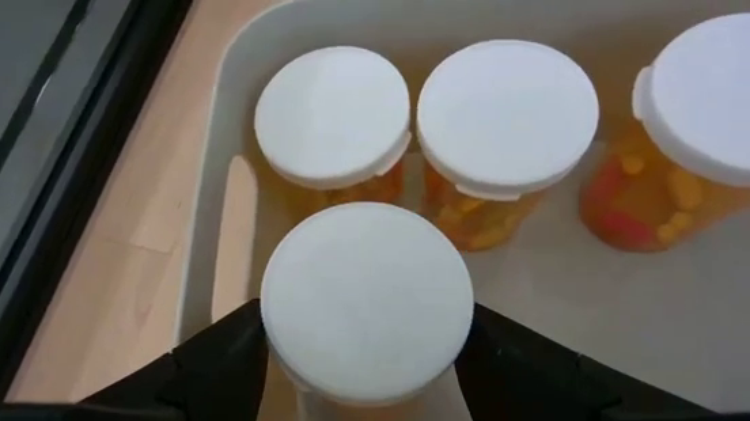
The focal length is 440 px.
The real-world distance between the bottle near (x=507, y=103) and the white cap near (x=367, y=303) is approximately 0.07 m.
